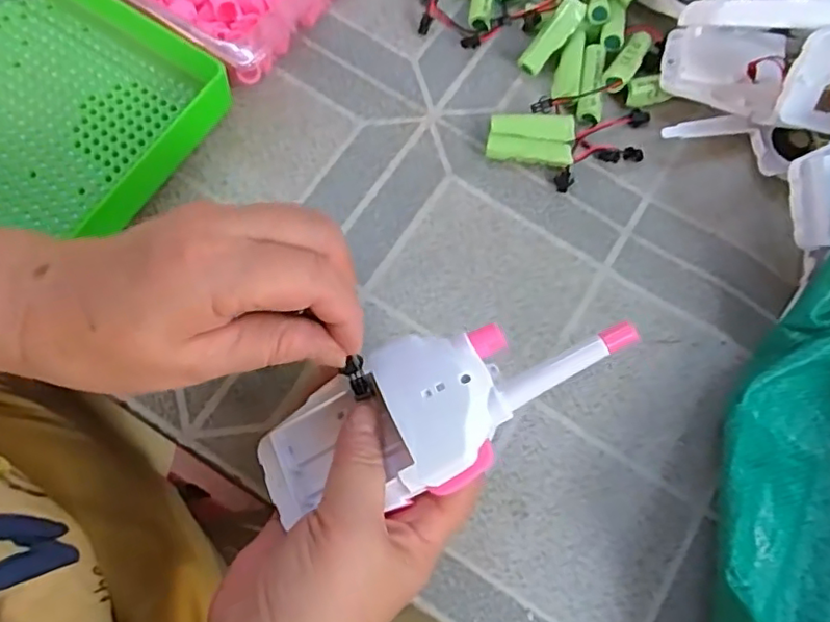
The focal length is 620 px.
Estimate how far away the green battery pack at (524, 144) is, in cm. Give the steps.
Endpoints: (487, 134), (573, 142)
Physical size ≈ 5.2 cm
Apparent size = √((573 − 487)² + (142 − 134)²) = 86 px
Depth = focal length × physical size / apparent size = 620 × 5.2 / 86 = 37.5 cm
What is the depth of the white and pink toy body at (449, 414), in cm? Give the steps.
Endpoints: (273, 504), (632, 326)
Physical size ≈ 17.3 cm
Apparent size = √((632 − 273)² + (504 − 326)²) = 401 px
Depth = focal length × physical size / apparent size = 620 × 17.3 / 401 = 26.7 cm
